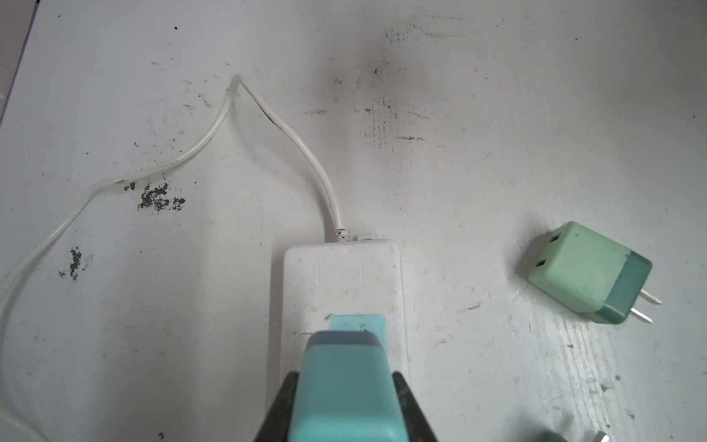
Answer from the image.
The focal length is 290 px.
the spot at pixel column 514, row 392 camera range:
18.2 cm
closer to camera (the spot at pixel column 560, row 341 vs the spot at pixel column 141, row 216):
The spot at pixel column 560, row 341
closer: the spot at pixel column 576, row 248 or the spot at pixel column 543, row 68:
The spot at pixel column 576, row 248
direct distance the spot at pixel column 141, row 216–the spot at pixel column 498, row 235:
29.7 cm
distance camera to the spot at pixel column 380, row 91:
24.9 cm
